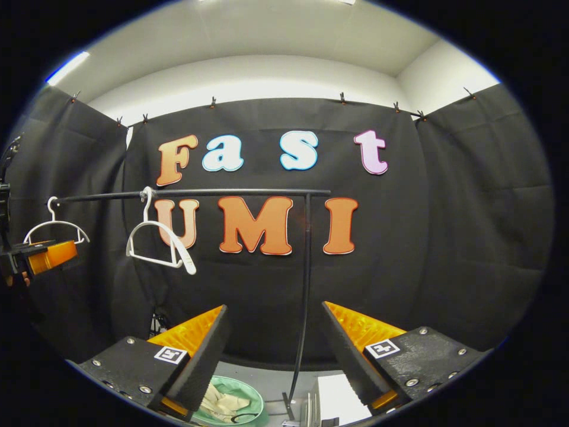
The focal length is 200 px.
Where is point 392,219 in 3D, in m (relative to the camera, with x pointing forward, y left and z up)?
(0.924, -0.601, -0.031)

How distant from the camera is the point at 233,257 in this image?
95.1 centimetres

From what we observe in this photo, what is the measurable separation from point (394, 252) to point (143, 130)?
1901mm

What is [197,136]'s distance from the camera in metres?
0.996

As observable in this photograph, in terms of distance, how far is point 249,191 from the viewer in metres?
0.452

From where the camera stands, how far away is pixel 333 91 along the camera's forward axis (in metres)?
1.080

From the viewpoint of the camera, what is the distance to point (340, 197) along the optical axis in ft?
3.094

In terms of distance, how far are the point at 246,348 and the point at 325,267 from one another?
867 mm

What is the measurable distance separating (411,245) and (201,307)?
134.3 centimetres

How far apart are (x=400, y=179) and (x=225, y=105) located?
1197 millimetres

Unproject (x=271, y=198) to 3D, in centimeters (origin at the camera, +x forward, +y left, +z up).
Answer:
(94.5, 6.3, 8.3)

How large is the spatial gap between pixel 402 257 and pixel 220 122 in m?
1.416

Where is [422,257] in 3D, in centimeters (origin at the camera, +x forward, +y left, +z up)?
(90.4, -86.1, -29.2)

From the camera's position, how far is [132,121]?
0.946 m

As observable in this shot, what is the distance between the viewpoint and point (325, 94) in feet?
3.553

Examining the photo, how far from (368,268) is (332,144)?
79.0 cm

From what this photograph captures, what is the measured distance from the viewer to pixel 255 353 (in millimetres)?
965

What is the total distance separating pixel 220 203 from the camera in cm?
95.1
